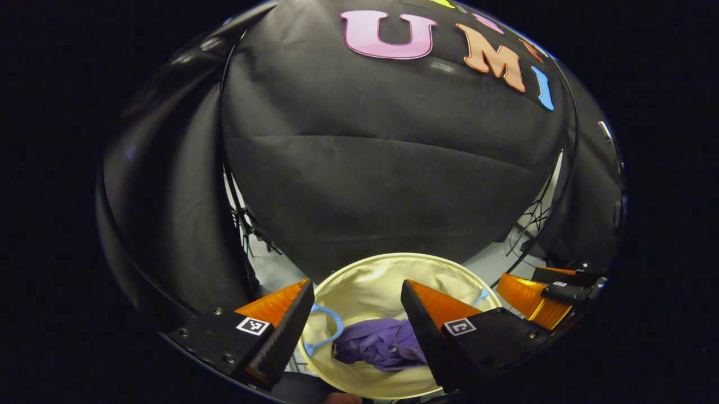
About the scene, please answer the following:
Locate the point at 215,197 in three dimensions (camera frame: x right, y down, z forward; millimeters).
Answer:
(-361, -22, 344)

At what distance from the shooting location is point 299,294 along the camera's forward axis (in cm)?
11.0

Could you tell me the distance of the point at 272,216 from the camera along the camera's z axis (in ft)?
1.61

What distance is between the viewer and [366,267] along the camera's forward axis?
32.0 cm

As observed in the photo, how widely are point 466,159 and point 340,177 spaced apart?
0.37 metres

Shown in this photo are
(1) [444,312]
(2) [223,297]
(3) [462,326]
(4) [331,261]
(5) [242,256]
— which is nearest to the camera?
(3) [462,326]

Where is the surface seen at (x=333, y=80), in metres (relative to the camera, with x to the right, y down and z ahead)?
(-0.065, -0.347, 0.336)

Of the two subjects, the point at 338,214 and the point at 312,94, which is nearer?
the point at 312,94

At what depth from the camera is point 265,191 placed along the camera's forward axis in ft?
1.46

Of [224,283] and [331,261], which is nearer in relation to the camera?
[224,283]

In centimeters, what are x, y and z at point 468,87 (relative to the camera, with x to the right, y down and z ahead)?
(32.2, -39.6, 34.7)

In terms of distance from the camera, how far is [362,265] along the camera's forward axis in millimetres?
317

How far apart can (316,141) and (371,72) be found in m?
0.25

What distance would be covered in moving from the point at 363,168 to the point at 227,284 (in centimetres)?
52.2

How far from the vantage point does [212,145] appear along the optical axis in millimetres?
319

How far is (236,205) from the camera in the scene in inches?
18.74

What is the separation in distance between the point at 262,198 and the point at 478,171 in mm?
650

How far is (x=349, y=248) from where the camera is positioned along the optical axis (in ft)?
1.92

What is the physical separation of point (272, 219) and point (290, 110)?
353 millimetres

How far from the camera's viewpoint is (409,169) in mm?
469

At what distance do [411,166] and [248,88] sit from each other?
1.690ft

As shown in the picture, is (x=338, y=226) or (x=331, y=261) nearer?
(x=338, y=226)

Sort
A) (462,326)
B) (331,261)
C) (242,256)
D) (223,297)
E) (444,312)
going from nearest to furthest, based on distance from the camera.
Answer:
(462,326), (444,312), (223,297), (242,256), (331,261)
